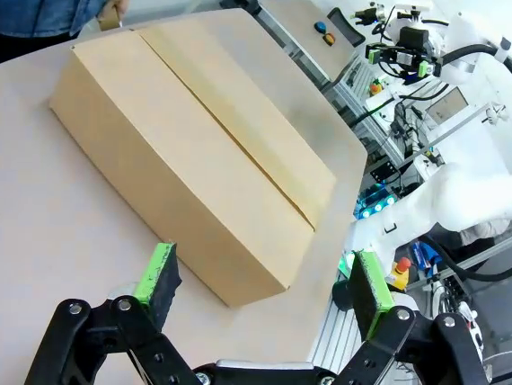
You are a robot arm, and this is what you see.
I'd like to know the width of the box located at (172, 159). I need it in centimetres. around 15.6 cm
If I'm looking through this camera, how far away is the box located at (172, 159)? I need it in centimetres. around 31.2 cm
